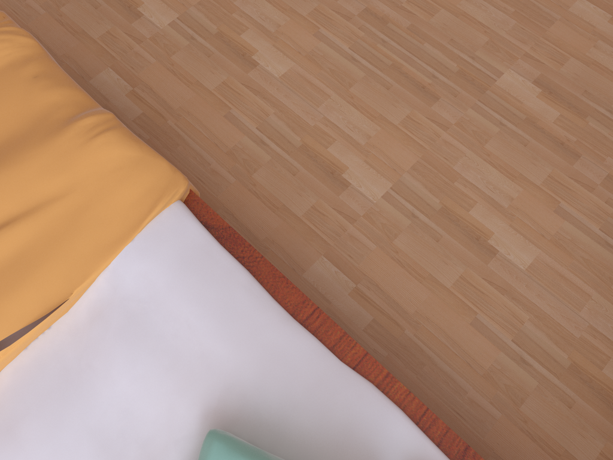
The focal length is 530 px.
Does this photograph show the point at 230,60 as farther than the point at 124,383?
Yes

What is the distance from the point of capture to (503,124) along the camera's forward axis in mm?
1404

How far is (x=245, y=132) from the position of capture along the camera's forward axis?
1.40 meters

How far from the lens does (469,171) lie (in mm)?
1348

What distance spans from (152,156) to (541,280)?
903 mm

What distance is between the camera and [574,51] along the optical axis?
150cm

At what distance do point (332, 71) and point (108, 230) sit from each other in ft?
2.67

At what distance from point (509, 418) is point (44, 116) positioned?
1.12 m

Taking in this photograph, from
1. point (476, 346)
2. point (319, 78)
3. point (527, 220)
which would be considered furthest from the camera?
point (319, 78)

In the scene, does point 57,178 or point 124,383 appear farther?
point 57,178

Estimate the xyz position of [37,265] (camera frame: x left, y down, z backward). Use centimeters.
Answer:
(45, 6, -90)

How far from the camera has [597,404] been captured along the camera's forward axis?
1.13 m

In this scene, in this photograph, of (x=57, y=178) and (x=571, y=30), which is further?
(x=571, y=30)

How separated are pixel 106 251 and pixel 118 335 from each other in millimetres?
149

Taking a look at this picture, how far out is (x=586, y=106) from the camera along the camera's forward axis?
1.43 m

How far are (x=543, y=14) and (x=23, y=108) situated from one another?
4.61ft

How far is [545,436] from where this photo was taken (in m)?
1.10

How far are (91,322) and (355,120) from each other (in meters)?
0.84

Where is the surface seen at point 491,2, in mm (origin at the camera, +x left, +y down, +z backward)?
(-550, -676, -1575)

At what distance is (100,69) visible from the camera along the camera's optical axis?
148 centimetres

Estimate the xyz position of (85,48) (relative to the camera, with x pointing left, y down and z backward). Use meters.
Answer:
(0.63, -0.52, -1.51)

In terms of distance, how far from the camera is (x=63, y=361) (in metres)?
0.87

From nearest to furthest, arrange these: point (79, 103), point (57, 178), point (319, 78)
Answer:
1. point (57, 178)
2. point (79, 103)
3. point (319, 78)
